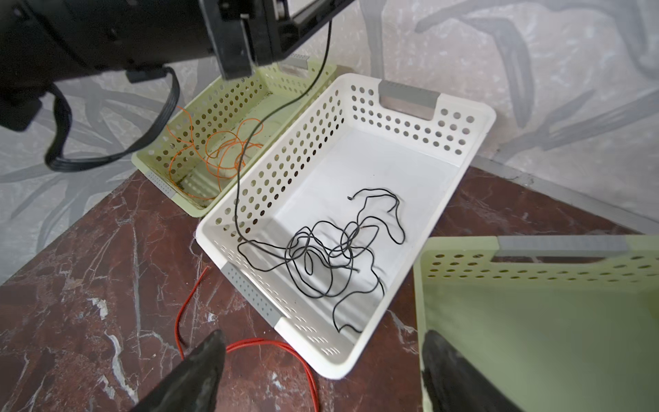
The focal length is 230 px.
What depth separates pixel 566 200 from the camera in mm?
283

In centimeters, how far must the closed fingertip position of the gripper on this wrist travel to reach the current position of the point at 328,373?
9.5

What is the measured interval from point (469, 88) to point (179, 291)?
0.461m

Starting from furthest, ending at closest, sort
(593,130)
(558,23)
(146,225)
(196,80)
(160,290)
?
(196,80) > (146,225) > (160,290) > (593,130) > (558,23)

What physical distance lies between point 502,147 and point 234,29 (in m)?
0.358

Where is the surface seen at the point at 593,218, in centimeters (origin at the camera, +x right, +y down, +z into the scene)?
(29.8, 1.1, 25.3)

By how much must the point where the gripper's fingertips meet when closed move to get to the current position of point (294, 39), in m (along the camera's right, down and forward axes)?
(-0.013, -0.135, 0.031)

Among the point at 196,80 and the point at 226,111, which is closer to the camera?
the point at 226,111

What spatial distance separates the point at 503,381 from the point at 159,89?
2.339ft

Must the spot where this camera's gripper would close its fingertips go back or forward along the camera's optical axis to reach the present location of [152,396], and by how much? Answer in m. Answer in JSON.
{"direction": "back", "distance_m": 0.032}

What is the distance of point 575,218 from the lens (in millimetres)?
257

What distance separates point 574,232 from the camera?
0.251 metres

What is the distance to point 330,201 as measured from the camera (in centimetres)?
33.4

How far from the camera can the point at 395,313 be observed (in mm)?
250

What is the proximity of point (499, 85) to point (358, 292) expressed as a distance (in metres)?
0.277

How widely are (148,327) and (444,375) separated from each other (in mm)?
371

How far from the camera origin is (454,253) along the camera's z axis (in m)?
0.195

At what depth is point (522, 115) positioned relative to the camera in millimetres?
275

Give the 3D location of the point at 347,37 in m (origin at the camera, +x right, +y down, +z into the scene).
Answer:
(0.041, -0.247, 0.360)

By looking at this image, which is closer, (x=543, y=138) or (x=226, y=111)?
(x=543, y=138)

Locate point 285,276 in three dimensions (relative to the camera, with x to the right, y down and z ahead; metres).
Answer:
(-0.045, 0.082, 0.293)

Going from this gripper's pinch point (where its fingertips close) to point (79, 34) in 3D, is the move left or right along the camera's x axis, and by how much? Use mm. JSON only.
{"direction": "left", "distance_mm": 94}

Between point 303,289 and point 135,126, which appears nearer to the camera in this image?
point 303,289

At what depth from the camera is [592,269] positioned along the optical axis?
0.193m

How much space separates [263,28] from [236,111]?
399 mm

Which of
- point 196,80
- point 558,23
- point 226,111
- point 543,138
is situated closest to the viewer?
point 558,23

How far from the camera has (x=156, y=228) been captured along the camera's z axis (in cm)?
39.4
